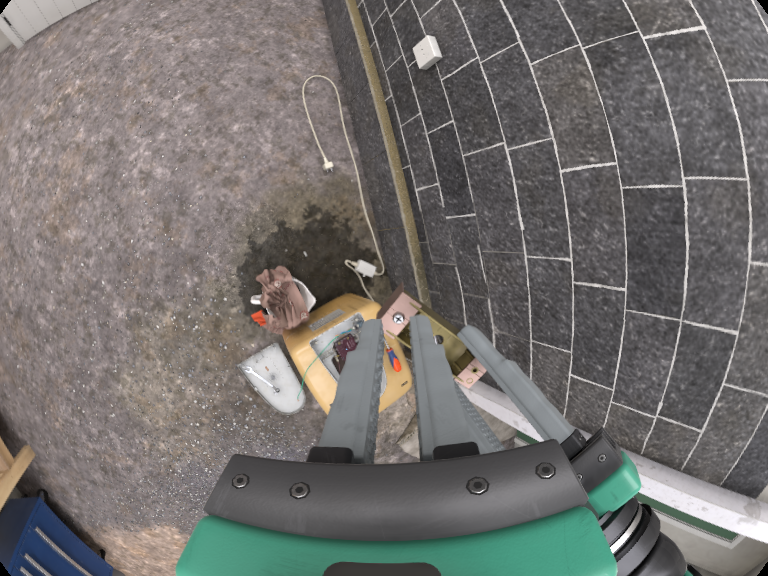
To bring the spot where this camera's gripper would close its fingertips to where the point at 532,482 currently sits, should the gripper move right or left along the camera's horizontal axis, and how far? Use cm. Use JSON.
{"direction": "right", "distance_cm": 2.2}

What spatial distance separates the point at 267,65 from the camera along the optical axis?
35.30 inches

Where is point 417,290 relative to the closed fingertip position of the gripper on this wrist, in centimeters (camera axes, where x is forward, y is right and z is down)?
(93.5, 12.3, -1.5)

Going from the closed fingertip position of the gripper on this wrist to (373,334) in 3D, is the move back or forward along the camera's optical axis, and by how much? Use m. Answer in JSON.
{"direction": "back", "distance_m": 0.022}

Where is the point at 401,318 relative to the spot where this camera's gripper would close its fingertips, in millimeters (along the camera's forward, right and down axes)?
(15, 4, -5)

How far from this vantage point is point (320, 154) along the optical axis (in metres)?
1.08

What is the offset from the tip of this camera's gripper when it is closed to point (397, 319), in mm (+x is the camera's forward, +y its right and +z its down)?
(17, 1, -4)

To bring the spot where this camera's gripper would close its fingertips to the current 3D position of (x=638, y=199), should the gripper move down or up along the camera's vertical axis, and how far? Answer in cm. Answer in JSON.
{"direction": "up", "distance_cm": 18.9}

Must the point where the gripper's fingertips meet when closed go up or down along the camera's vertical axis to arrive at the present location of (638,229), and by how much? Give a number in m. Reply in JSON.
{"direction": "up", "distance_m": 0.135}

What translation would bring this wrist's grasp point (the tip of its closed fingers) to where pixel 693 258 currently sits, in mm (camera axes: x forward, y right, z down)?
(117, 538, -77)

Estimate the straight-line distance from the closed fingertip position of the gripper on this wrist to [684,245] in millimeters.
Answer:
549

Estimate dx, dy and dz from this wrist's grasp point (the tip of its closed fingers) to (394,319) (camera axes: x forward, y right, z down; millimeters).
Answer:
(15, -1, -5)

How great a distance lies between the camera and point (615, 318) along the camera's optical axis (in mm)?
470

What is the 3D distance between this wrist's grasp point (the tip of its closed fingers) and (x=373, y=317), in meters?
0.79

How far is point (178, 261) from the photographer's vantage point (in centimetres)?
87.7

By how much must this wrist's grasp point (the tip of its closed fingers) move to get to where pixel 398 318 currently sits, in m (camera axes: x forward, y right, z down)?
(0.017, 0.002, -0.005)

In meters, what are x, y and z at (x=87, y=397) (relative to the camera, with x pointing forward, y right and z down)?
(0.685, -1.302, 0.481)
